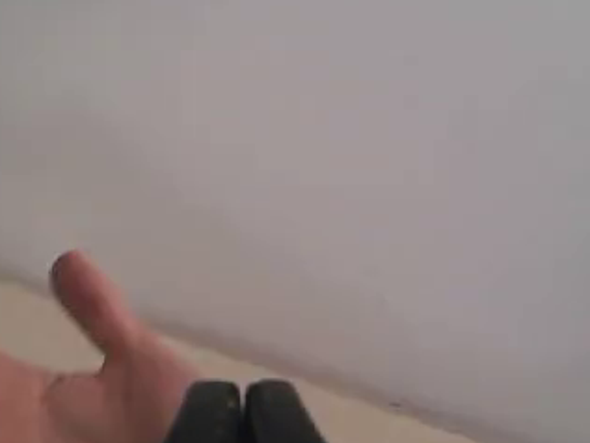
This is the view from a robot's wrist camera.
> I want to know how far the point at <384, 120> is from the camera. Give it in meters.
0.557 m
> How far from the camera would you say the point at <313, 432> is? Give it in meters.
0.102 m
> Estimate depth: the point at <324, 73>. Give it in meters.
0.544 m
> What's the camera's distance to the point at <54, 84>? Give it in meters.
0.567 m
> depth of the point at <380, 401> relative to the point at <538, 211>, how much more
Give it in meters.
0.094 m
> How far away from the viewer does the point at <339, 438> sit? Give it in meters.
0.617 m
